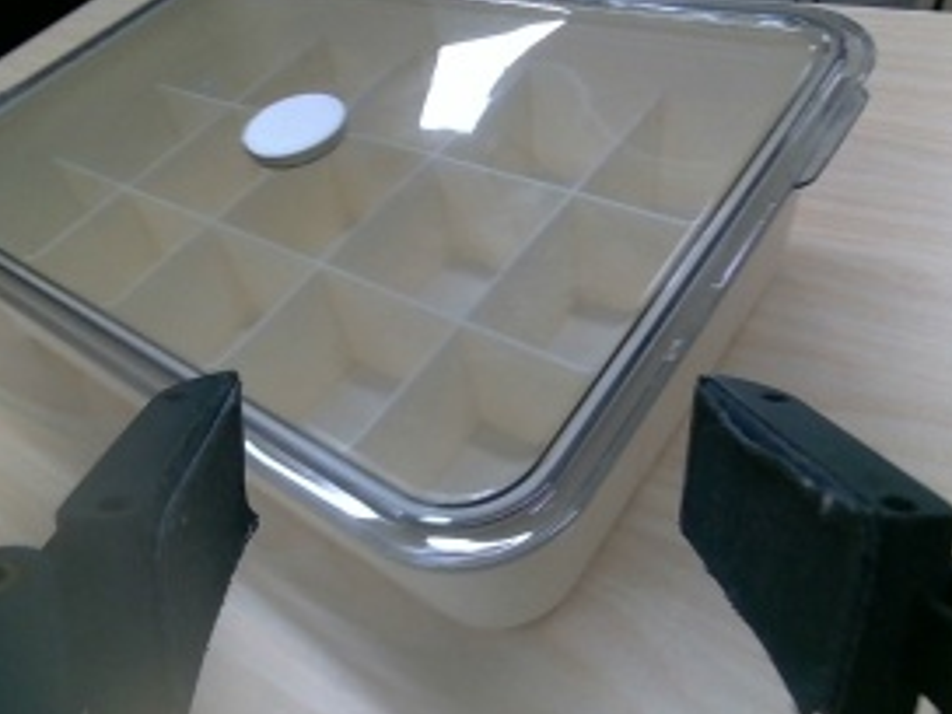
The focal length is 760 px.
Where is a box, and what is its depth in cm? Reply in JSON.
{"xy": [481, 551], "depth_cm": 14.1}
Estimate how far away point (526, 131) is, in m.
0.308
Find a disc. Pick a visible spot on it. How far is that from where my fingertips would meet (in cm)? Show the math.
Where the fingertips would meet: at (457, 436), depth ≈ 11.2 cm
Disc: at (295, 127), depth ≈ 24.5 cm
Ahead = object depth − fingertip depth = 24.5 − 11.2 = 13.3 cm
Right of the fingertips ≈ -4.1 cm
Down from the fingertips ≈ -9.0 cm
Straight-line distance = √(ahead² + right² + down²) = √(13.3² + (-4.1)² + (-9.0)²) = 16.6 cm
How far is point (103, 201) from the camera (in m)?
0.330
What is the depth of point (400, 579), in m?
0.215
